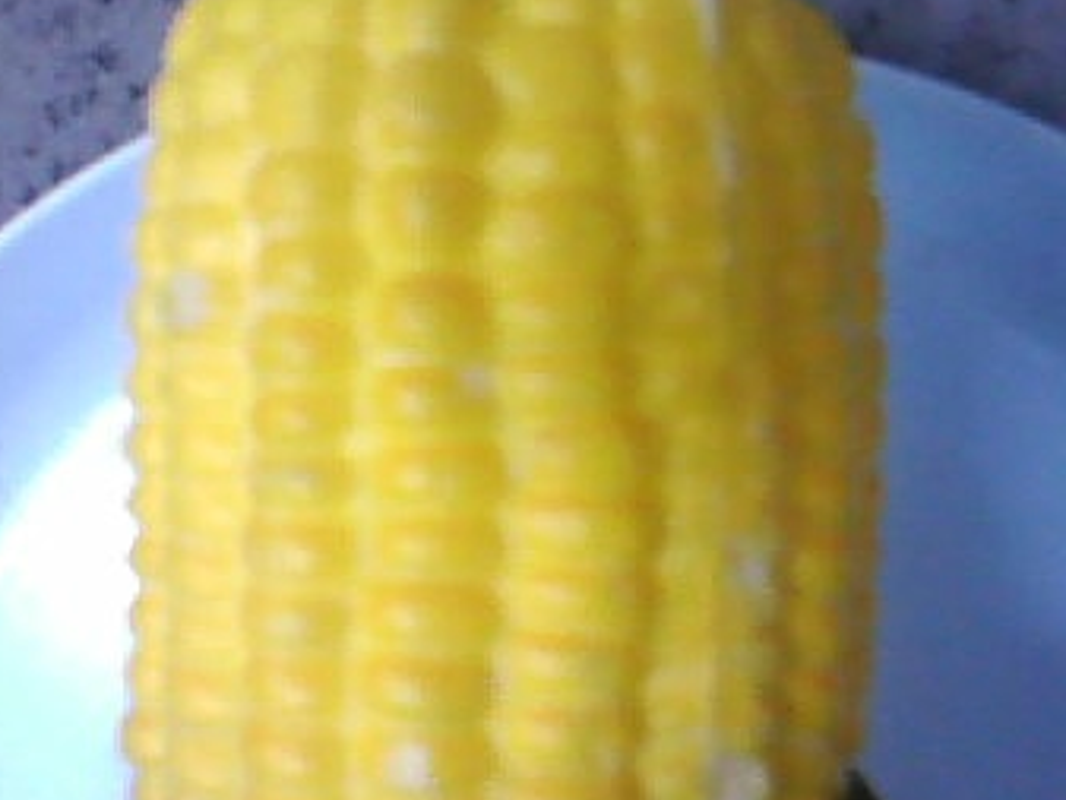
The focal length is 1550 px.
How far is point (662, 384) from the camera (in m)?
0.09
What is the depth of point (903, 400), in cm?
15.5
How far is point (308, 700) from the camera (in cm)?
8.6
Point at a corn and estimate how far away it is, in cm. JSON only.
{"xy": [507, 374], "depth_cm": 8.5}
